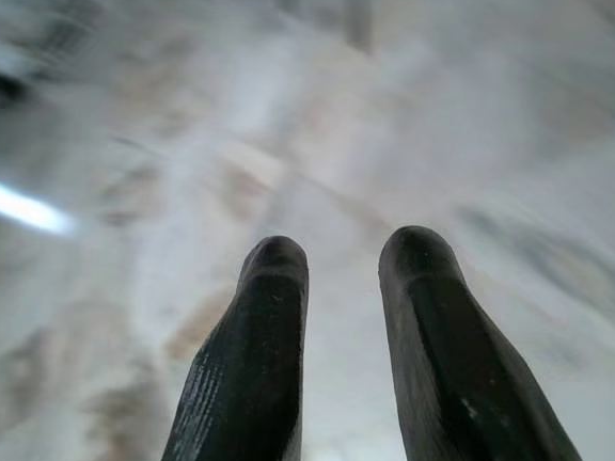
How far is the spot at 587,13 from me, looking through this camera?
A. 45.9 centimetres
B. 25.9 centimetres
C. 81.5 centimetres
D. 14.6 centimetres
C

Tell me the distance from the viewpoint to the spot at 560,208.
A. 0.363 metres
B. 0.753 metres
B

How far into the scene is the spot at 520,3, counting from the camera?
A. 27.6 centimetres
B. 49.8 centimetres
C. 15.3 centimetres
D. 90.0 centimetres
D

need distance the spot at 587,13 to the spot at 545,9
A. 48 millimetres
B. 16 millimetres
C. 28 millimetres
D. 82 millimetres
D

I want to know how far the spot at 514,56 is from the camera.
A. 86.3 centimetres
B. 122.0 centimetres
A

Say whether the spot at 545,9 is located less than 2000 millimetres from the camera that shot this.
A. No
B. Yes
B

